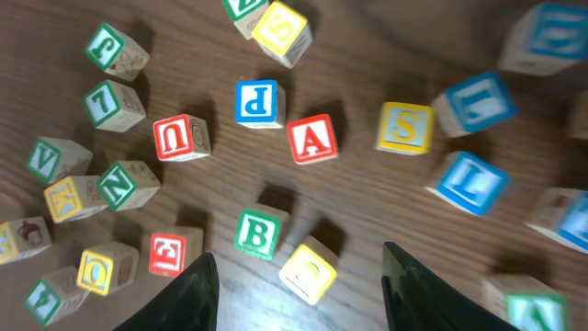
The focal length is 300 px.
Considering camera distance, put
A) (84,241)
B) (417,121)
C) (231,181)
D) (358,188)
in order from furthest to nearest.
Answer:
(84,241)
(231,181)
(358,188)
(417,121)

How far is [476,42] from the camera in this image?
0.687 ft

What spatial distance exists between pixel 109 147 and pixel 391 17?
262mm

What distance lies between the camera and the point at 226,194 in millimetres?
245

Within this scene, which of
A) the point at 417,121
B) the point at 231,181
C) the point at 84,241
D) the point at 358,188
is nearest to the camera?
the point at 417,121

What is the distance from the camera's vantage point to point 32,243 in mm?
264

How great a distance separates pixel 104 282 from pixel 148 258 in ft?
0.119

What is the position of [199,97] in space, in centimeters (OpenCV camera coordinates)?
(-7.7, -5.6, 25.2)

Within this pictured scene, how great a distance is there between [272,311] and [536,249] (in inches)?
7.58

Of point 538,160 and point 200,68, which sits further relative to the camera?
point 200,68

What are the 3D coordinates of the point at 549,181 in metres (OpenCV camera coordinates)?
(0.174, 0.012, 0.198)

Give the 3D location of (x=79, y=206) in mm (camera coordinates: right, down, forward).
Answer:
(-171, 34, 239)

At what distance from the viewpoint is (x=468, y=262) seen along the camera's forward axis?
8.15 inches

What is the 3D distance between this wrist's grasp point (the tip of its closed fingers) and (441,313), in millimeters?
47

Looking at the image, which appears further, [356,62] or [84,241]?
[84,241]

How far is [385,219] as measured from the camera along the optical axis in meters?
0.219

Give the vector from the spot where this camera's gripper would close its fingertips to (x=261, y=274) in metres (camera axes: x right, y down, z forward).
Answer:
(-0.023, 0.053, 0.143)

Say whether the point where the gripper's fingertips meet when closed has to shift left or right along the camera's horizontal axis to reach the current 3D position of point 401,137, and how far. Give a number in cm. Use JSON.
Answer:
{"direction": "right", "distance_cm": 7.0}

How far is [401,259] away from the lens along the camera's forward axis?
0.081 m

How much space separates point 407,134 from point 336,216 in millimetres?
80

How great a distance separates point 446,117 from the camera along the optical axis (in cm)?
19.5

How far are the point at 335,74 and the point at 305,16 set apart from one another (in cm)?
5.4

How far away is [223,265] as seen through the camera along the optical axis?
24.4 centimetres

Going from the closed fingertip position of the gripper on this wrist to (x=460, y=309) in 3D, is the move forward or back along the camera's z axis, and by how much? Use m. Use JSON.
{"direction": "back", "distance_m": 0.036}

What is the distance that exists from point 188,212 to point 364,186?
14.6 cm

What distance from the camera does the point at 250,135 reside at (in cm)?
24.2
